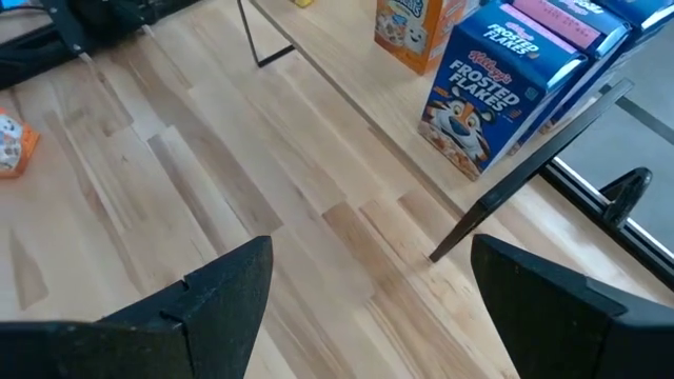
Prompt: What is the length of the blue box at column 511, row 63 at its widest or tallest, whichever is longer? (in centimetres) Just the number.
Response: 12.3

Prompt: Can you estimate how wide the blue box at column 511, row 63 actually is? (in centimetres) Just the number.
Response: 7.5

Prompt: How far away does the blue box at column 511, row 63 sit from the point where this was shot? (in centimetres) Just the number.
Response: 20.3

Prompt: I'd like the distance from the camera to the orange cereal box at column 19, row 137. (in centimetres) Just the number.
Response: 46.5

